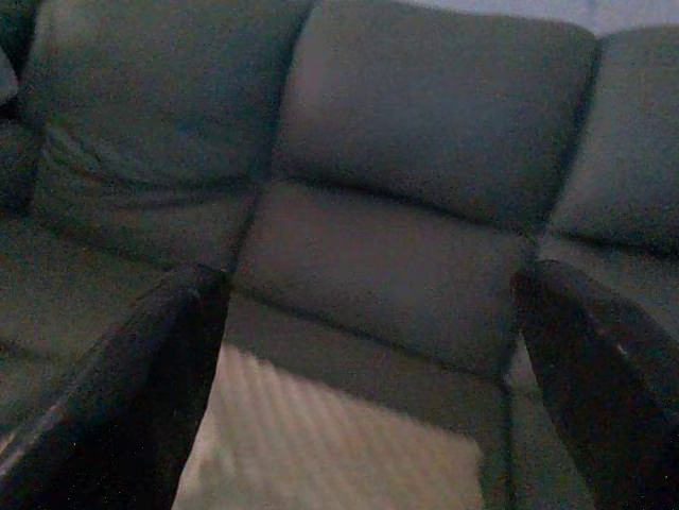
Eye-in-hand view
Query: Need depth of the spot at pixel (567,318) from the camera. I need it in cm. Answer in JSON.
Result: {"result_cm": 7.8}
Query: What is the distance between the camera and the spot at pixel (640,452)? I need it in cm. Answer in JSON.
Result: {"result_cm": 6.1}
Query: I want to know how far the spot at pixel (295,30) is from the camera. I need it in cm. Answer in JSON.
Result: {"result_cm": 75.1}
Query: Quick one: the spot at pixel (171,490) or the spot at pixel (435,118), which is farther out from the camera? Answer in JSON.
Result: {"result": "spot at pixel (435,118)"}
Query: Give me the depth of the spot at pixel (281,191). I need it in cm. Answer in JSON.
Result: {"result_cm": 79.4}
